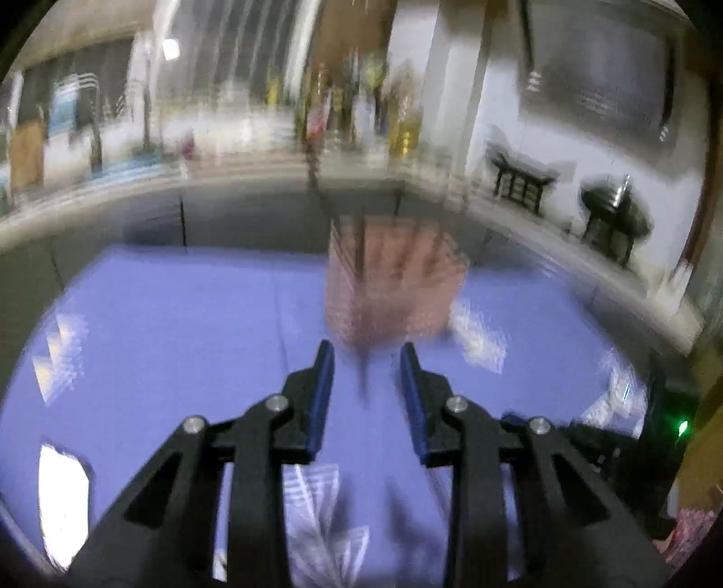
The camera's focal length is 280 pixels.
Operator: depth of the spot at pixel 459,305
a. 3.951 meters
b. 1.948 meters
c. 0.474 meters
d. 0.960 meters
Robot: c.
Operator: Tell me how far it is between the spot at pixel 219,100 and the spot at pixel 459,305.
a. 2.338 meters
b. 1.148 meters
c. 1.639 meters
d. 3.335 meters
Robot: b.
Operator: How far is the spot at pixel 423,404 from the spot at pixel 403,254?
a. 0.332 meters
b. 0.623 meters
c. 0.177 meters
d. 1.167 meters
Robot: a.
Operator: Distance of the spot at pixel 422,219 from camera < 0.44 meters?
a. No
b. Yes
Robot: a.
Operator: Relative to the camera, is the spot at pixel 219,100 farther off than the spot at pixel 403,254?
a. No
b. Yes
Robot: b.
Operator: What's the distance between the spot at pixel 422,219 and the spot at pixel 444,258?
a. 5.675 meters
b. 0.632 meters
c. 2.730 meters
d. 1.313 meters
Robot: b.
Operator: Find the depth of the spot at pixel 423,404.
a. 0.078 meters
b. 0.146 meters
Robot: a.
